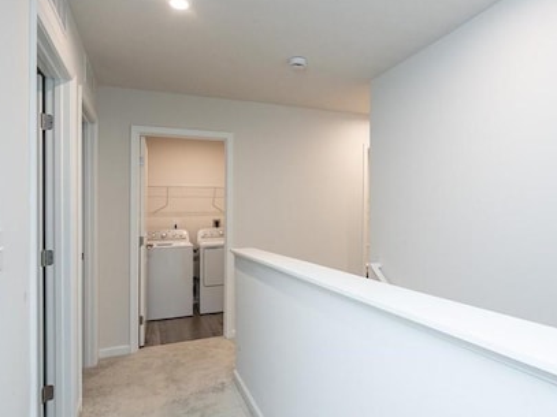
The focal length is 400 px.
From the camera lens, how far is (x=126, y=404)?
2614 millimetres

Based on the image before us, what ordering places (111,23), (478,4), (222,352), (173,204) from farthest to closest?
(173,204) > (222,352) > (111,23) > (478,4)

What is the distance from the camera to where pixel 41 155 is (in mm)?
2252

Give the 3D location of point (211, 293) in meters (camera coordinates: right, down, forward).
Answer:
(-0.81, 1.07, 4.99)

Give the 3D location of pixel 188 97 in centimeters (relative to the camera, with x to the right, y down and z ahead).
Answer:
(-83, -104, 396)

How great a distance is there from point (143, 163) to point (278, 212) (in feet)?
4.49

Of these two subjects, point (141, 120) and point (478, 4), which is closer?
point (478, 4)

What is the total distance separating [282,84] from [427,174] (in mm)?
1563

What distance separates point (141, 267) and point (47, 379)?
162 cm

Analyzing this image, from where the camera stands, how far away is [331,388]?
1.39m

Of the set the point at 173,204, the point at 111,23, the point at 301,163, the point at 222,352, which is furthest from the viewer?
the point at 173,204

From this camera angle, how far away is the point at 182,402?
259 centimetres

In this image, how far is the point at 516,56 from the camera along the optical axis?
1.97 metres

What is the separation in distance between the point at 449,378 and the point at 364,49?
241 cm

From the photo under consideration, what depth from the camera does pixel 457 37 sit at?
2375mm

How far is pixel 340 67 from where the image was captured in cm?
309

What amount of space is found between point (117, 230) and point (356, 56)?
253 cm

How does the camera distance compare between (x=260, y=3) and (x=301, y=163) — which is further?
(x=301, y=163)

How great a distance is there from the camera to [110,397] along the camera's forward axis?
272 cm

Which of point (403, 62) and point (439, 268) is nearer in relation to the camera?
point (439, 268)

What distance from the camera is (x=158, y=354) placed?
3544mm

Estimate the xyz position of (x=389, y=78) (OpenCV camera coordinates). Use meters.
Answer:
(0.87, -1.00, 3.08)

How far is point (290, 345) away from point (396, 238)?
147 centimetres
